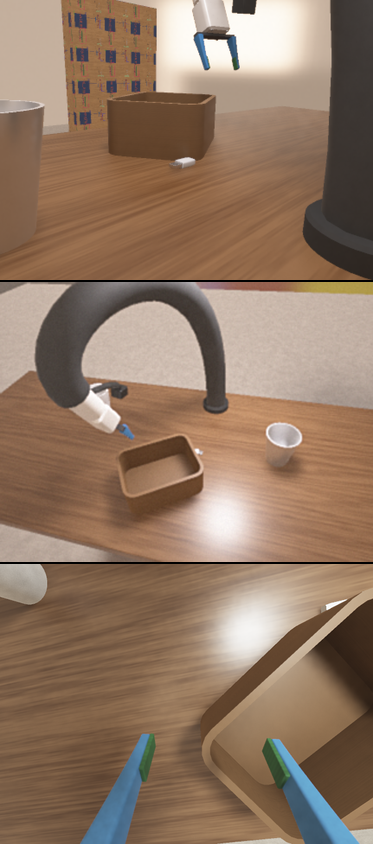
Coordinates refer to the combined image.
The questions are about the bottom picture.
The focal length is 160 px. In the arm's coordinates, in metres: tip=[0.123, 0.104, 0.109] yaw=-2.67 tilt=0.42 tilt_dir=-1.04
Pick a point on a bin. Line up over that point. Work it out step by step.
Bin: at (302, 717)
Where the gripper would land: (202, 704)
Offset right in the image ≈ 0.128 m
Offset up in the image ≈ -0.011 m
Image right, in the arm's axes = (cos(yaw), sin(yaw)) = (cos(-2.67), sin(-2.67)) = (-0.891, -0.454)
Image up, in the arm's axes = (-sin(yaw), cos(yaw)) = (0.454, -0.891)
Move = offset right × image right + offset up × image up = 0.128 × (-0.891, -0.454) + (-0.011) × (0.454, -0.891) = (-0.119, -0.048) m
Target = tip + move = (0.123, 0.104) + (-0.119, -0.048) = (0.004, 0.056) m
Distance to move = √((-0.119)² + (-0.048)²) = 0.128 m
Lined up before the move (within 0.02 m)? 0.128 ≥ 0.02, so no
